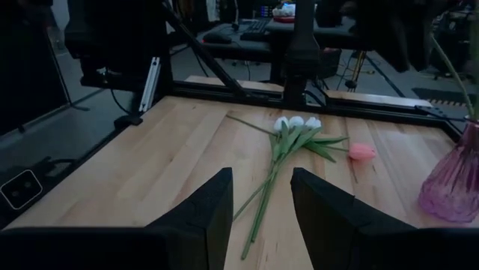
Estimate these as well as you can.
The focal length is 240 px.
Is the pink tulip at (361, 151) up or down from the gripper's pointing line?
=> Shift down.
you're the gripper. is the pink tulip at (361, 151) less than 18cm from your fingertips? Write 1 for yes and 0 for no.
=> 0
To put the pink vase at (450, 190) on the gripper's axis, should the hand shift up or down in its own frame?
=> Move down.
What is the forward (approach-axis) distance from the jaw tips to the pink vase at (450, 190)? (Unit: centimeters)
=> 18.5cm from the fingertips.
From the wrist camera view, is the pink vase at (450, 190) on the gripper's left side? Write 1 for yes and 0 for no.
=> 0
